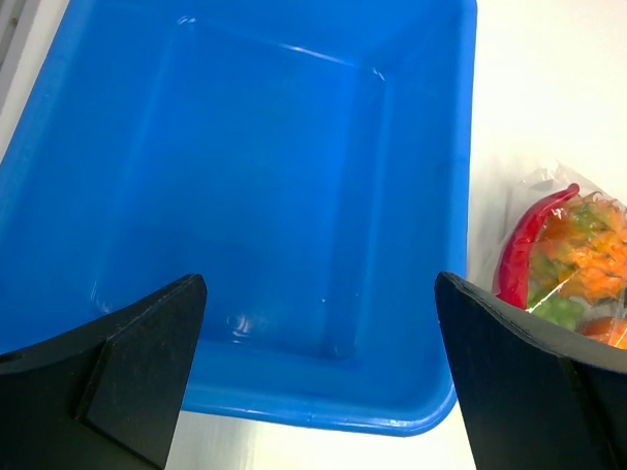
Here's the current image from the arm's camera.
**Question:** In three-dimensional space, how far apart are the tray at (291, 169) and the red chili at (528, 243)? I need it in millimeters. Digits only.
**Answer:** 237

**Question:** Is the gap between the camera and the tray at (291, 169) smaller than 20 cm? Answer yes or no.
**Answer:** No

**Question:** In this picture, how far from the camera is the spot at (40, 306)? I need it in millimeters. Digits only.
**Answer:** 275

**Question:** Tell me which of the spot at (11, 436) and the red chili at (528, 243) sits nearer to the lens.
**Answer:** spot at (11, 436)

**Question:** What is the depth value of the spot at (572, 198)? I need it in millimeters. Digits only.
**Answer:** 383

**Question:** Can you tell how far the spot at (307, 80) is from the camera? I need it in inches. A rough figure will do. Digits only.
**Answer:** 17

